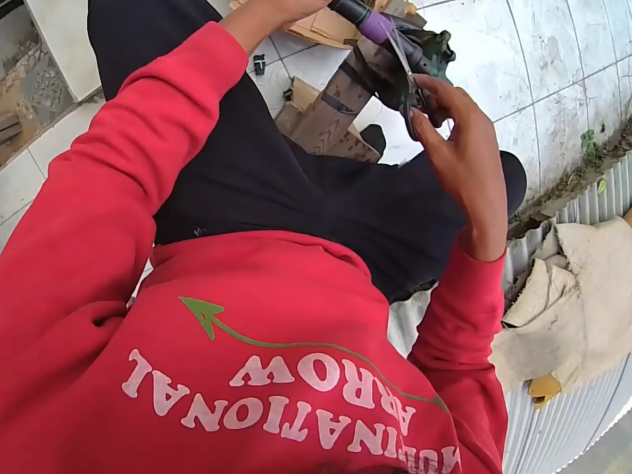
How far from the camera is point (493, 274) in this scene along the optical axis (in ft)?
1.04

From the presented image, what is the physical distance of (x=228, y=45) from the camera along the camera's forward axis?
274 mm

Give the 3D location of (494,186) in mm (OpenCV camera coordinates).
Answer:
(180, -43, 287)

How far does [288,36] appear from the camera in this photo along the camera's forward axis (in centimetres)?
71.1

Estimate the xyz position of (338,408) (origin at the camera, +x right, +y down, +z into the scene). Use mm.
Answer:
(21, 115, 200)

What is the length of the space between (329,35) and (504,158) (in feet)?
1.69

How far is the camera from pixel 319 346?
237 millimetres

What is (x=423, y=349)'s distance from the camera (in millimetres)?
403

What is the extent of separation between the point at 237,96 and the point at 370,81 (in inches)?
8.32

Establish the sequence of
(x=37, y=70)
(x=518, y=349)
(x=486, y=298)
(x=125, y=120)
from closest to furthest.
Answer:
1. (x=125, y=120)
2. (x=486, y=298)
3. (x=37, y=70)
4. (x=518, y=349)

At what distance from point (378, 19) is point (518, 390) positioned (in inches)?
63.40

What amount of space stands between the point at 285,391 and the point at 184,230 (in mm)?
276

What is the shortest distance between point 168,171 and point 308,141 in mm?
262

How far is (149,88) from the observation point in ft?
0.87

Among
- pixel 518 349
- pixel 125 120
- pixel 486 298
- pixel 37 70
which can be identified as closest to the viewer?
pixel 125 120

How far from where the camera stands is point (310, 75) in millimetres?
778

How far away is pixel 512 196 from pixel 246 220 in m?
0.52

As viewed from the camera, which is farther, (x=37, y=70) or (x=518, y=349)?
(x=518, y=349)

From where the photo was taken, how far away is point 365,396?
215 millimetres

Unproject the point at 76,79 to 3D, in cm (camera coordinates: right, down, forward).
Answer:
(-59.8, -40.8, 60.0)

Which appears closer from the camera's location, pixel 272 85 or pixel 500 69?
pixel 272 85

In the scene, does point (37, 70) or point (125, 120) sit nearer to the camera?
point (125, 120)

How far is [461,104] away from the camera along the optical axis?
28.8cm
